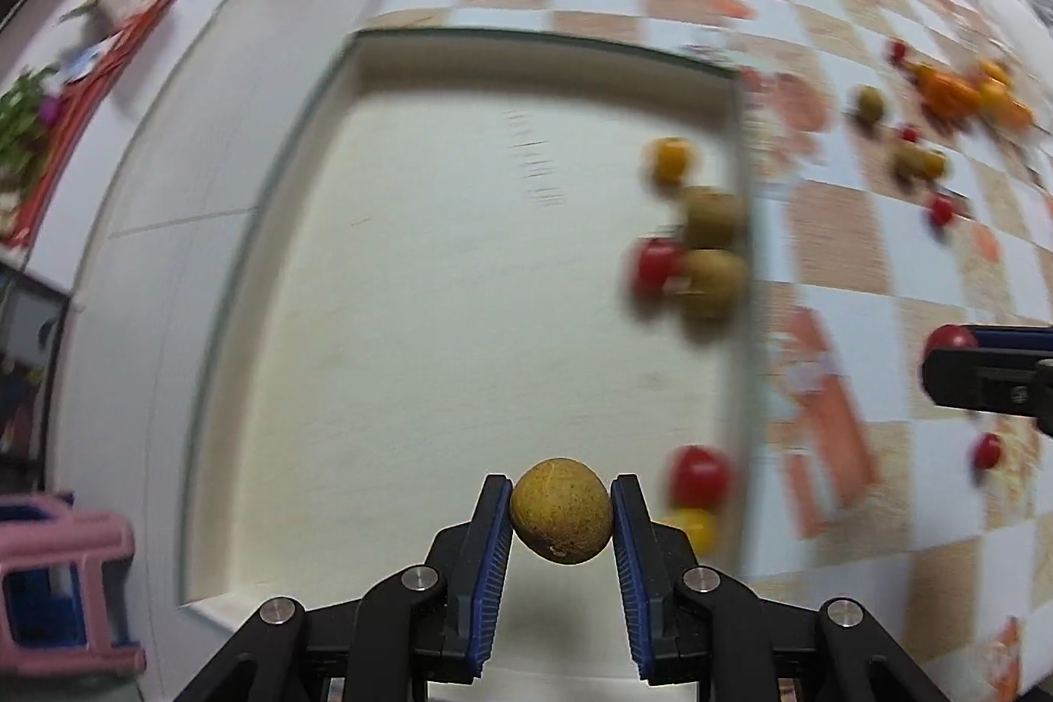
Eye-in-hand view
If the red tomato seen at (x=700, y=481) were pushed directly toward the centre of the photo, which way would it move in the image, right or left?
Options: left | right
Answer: left
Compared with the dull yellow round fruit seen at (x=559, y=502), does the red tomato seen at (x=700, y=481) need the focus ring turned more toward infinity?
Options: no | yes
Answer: yes
